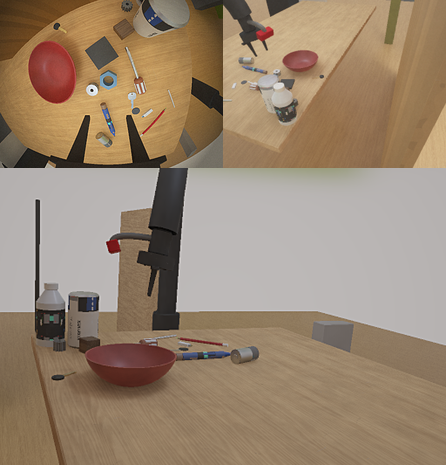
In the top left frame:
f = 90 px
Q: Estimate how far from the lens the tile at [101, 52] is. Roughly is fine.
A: About 204 mm
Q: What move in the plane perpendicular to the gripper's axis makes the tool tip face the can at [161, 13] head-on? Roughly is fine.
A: Right by 59 mm; up by 119 mm
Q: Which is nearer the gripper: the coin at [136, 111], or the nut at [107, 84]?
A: The nut
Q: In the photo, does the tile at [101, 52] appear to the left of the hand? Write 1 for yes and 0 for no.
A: 1
